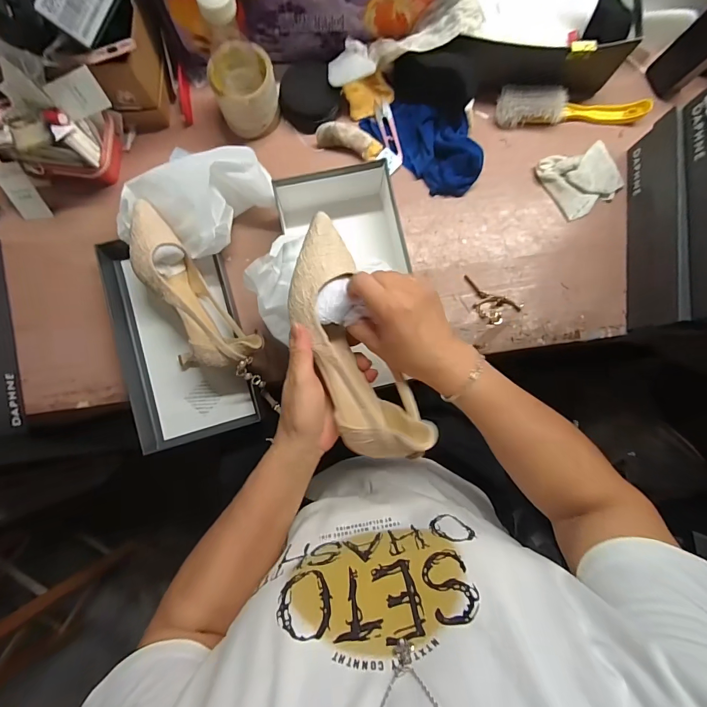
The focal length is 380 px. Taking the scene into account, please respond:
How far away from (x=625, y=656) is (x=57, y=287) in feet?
2.528

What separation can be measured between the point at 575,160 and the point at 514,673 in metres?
0.639

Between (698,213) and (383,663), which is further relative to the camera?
(698,213)

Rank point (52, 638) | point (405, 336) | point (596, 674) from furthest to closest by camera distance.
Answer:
point (52, 638) → point (405, 336) → point (596, 674)

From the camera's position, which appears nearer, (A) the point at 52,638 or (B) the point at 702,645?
(B) the point at 702,645

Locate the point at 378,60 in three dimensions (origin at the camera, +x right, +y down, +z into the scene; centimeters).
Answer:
(3.6, -42.0, 54.4)

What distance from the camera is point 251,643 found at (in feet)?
0.790

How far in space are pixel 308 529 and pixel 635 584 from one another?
25.7cm

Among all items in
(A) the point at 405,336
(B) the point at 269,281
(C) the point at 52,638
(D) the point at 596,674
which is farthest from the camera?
(C) the point at 52,638

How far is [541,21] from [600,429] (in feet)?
2.583

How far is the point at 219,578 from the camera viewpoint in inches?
13.32

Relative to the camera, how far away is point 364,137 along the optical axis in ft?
1.851

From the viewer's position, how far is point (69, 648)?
106.7 centimetres

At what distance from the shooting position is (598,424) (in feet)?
2.846

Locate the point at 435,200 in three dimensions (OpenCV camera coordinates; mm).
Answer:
(127, -239, 592)

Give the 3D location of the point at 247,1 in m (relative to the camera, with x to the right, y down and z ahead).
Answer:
(-0.139, -0.459, 0.495)

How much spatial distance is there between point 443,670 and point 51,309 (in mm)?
685

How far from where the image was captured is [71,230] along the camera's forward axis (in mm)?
597

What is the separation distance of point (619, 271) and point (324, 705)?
0.655 metres

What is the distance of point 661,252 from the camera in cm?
51.1

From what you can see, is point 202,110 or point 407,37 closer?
point 407,37

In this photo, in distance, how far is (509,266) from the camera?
583 mm

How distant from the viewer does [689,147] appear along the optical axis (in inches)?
19.31
